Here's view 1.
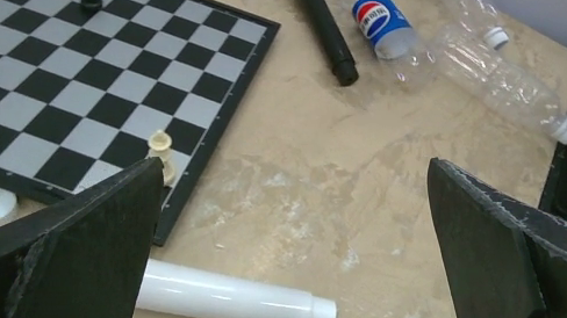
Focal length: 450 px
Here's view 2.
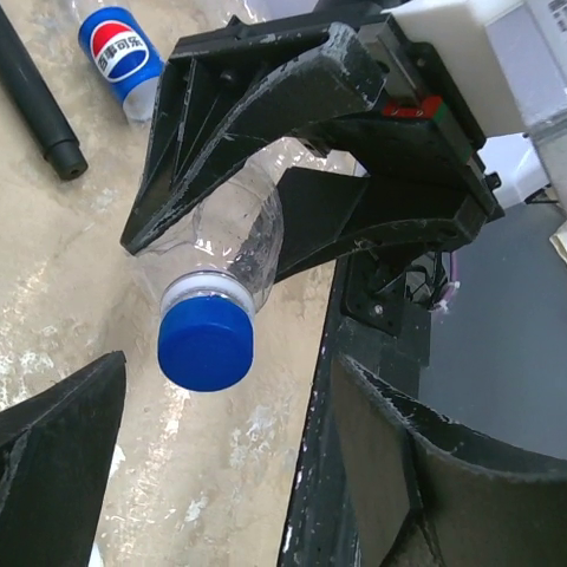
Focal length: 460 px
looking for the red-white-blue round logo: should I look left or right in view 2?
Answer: left
